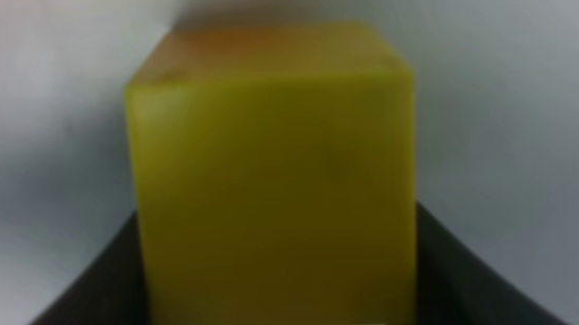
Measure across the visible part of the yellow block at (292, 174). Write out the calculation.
Physical size ≈ 4.0 cm
Edge pixels: (133, 176), (413, 173)
Size in pixels = √((413 - 133)² + (176 - 173)²) = 280 px
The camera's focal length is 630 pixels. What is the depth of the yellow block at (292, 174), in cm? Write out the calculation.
Depth = focal length · physical size / size in pixels = 630 · 4.0 / 280 = 9.0 cm
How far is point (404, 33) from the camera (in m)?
0.14
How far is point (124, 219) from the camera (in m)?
0.14
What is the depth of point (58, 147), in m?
0.14
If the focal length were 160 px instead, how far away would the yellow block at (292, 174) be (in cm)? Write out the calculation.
Depth = focal length · physical size / size in pixels = 160 · 4.0 / 280 = 2.3 cm
